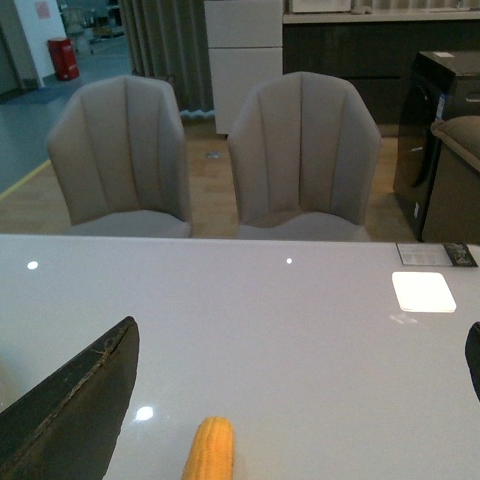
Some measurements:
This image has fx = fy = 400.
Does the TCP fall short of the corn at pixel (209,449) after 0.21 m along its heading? No
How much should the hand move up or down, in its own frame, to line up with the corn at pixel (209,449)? The gripper should go 0.280 m down.
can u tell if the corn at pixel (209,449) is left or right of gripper I'm going with left.
